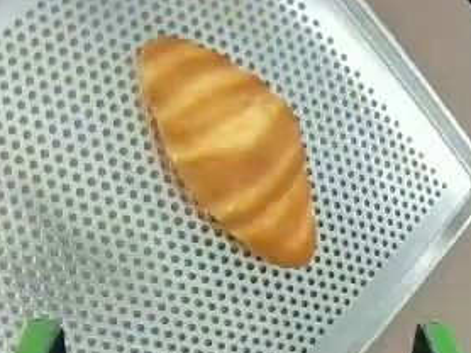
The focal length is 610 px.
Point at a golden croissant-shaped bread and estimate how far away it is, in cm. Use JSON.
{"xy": [229, 134], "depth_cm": 29.9}
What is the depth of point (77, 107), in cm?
32.4
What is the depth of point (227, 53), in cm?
35.3
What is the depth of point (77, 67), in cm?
32.4
